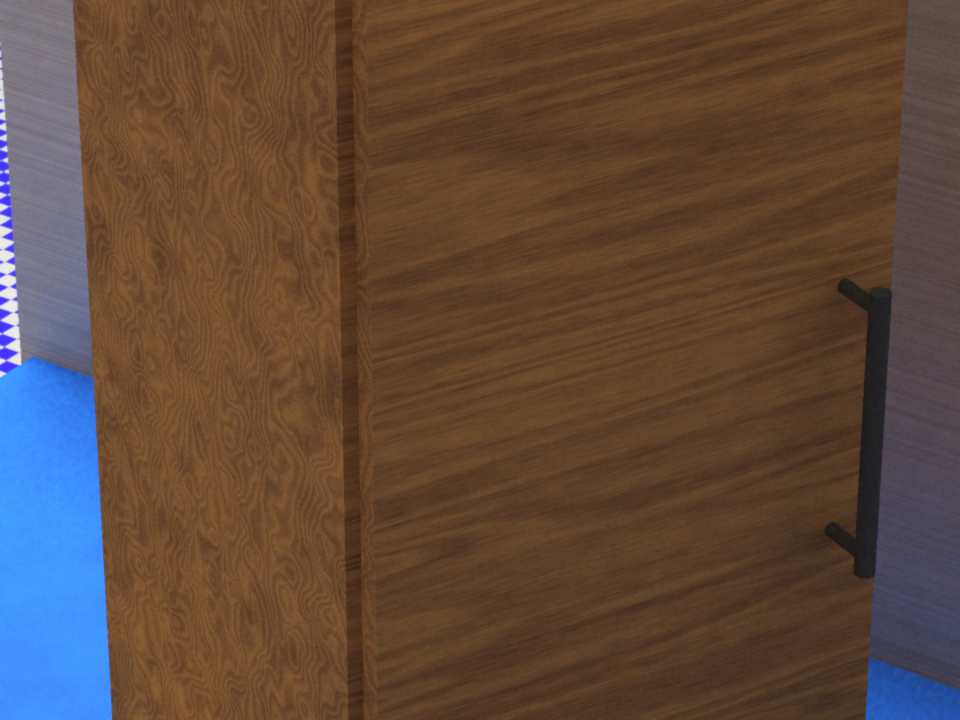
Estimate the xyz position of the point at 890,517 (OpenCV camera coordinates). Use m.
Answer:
(0.242, 0.093, 2.265)

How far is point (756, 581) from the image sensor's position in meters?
1.940

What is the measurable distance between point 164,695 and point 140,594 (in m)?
0.056

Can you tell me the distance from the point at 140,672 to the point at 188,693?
6.4cm

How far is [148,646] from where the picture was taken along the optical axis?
2.072 meters

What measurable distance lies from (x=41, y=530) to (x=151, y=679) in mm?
384

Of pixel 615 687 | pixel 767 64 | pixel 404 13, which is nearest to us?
pixel 404 13

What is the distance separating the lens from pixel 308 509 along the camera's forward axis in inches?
72.33

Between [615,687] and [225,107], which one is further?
[615,687]

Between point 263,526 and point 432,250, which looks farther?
point 263,526

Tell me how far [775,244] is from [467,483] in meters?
0.190

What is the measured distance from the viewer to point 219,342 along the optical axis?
1.882 metres

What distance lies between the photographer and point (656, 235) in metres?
1.808

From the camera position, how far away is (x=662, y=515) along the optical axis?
6.191ft

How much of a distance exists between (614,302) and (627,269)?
17mm

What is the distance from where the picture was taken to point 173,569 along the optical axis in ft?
6.600

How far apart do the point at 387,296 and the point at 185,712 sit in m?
0.393

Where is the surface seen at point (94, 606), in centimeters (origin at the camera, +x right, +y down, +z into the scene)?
(-23.7, 15.2, 236.8)

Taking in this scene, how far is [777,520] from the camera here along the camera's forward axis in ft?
6.330

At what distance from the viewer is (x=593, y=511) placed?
186.2cm

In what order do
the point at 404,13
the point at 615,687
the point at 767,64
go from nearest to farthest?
1. the point at 404,13
2. the point at 767,64
3. the point at 615,687

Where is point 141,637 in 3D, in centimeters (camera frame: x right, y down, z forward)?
(-18.3, 15.0, 207.8)
